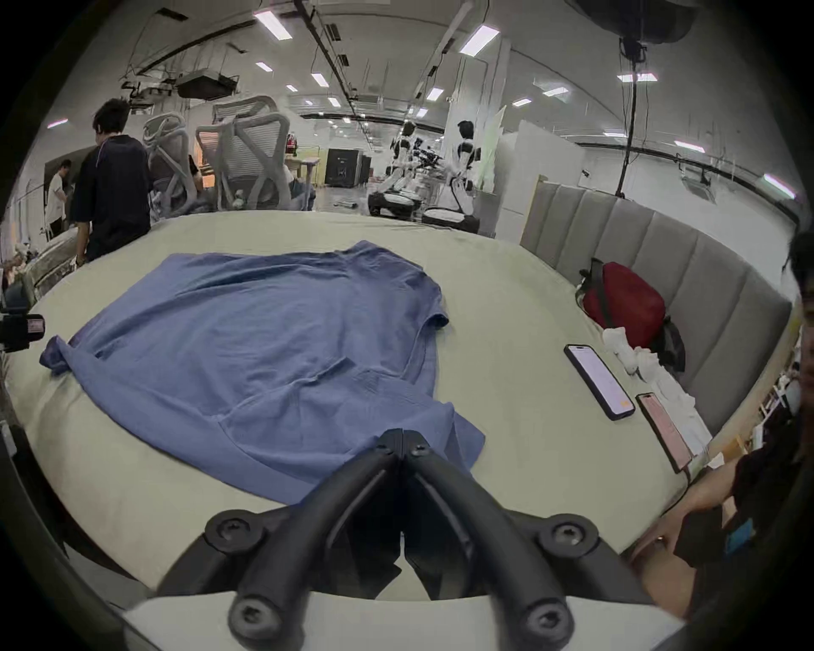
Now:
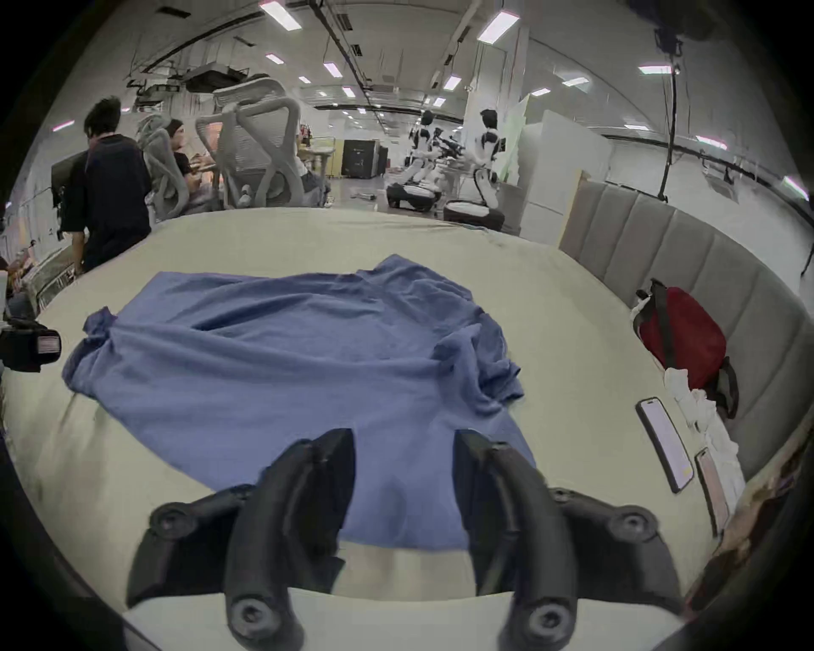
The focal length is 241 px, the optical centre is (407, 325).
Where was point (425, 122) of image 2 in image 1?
[406, 133]
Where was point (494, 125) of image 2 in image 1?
[470, 135]
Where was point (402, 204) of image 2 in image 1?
[382, 211]
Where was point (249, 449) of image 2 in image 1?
[253, 343]
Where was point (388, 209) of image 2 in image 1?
[369, 215]
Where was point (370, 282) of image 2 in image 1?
[343, 257]
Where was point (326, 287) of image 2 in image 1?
[309, 261]
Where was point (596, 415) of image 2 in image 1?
[518, 347]
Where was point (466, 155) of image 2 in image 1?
[444, 164]
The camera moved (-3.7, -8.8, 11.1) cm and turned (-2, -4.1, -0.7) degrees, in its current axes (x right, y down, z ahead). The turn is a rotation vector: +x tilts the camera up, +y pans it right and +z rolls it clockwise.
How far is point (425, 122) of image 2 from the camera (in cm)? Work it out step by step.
Same point in image 1: (406, 133)
Lens distortion: too large to triangulate
Depth by eye ≈ 262.3 cm
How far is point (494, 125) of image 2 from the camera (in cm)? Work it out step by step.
Same point in image 1: (470, 135)
Lens distortion: too large to triangulate
Depth by eye ≈ 194.9 cm
